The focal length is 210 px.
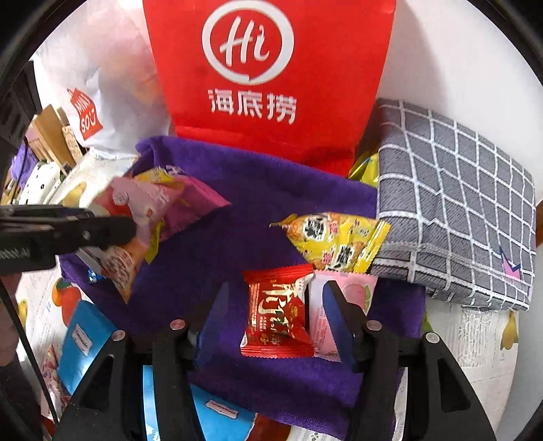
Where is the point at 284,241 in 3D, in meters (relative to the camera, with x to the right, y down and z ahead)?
(0.008, 0.010, 0.194)

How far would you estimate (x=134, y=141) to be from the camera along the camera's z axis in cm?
23.0

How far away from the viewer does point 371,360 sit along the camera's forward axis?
0.06 meters

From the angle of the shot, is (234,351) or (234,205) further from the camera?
(234,205)

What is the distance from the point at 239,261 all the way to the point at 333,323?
110 mm

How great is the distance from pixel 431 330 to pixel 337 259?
0.13 metres

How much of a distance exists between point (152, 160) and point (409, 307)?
12.46 inches

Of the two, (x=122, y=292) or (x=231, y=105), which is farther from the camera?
(x=231, y=105)

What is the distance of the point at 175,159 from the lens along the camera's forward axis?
0.23m

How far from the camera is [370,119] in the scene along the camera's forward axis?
0.726ft

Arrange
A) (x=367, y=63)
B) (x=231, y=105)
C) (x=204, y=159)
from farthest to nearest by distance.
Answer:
1. (x=204, y=159)
2. (x=231, y=105)
3. (x=367, y=63)

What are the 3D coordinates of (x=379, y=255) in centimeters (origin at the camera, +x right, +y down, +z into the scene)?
(8.4, 2.0, 15.4)

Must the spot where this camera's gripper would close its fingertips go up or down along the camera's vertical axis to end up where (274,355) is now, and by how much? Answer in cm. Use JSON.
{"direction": "down", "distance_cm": 5.4}

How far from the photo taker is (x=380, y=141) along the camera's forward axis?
0.19 m

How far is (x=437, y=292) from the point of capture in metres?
0.15

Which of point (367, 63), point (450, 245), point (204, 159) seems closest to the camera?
point (367, 63)

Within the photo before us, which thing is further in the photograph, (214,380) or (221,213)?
(221,213)

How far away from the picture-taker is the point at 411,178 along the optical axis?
163 mm

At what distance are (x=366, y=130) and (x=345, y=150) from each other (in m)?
0.08

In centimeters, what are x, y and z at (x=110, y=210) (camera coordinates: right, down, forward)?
(-10.9, -1.4, 10.5)

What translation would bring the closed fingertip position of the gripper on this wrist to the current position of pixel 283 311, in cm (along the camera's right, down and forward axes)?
(0.4, 1.9, 0.9)

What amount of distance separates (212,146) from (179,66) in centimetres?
10.5

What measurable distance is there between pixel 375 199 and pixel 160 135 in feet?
0.95

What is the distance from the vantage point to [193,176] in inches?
9.13

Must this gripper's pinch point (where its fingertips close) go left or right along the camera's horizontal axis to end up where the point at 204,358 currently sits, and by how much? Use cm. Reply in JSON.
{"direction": "left", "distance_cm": 2.9}

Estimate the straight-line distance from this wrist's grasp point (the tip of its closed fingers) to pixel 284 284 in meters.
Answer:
0.02

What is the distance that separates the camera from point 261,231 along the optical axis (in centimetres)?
19.9
